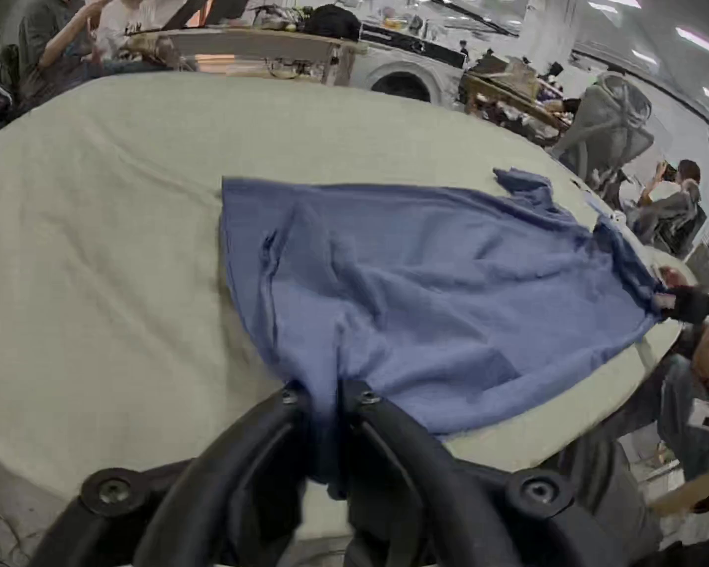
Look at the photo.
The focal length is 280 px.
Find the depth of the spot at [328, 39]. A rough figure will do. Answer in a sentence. The spot at [328, 39] is at a depth of 89 centimetres.
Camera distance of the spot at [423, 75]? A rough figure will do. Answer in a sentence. Relative to the camera, the spot at [423, 75] sits at a depth of 116 centimetres.
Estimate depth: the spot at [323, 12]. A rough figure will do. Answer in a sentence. Seen from the camera, the spot at [323, 12] lies at a depth of 85 centimetres.
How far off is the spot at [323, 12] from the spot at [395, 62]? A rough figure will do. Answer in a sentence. The distance from the spot at [395, 62] to the spot at [323, 12] is 43 centimetres.
